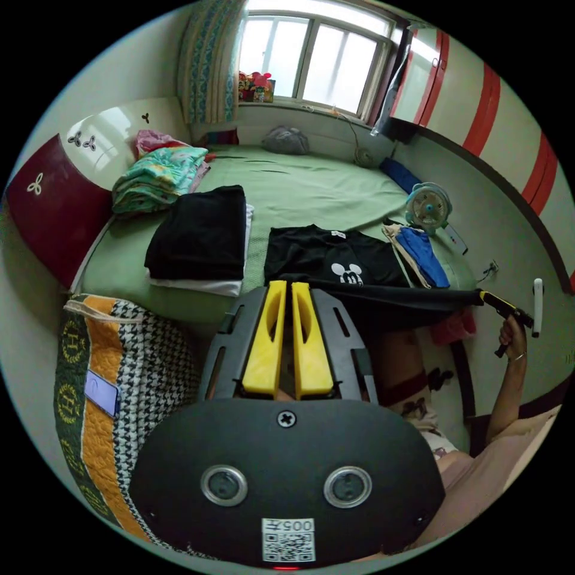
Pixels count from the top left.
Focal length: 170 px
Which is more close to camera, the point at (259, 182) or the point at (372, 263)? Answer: the point at (372, 263)
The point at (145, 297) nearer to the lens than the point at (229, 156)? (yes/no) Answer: yes
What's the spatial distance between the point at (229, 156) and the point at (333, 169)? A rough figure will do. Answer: 88 cm
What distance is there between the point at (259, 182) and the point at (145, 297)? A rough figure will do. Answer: 80 cm
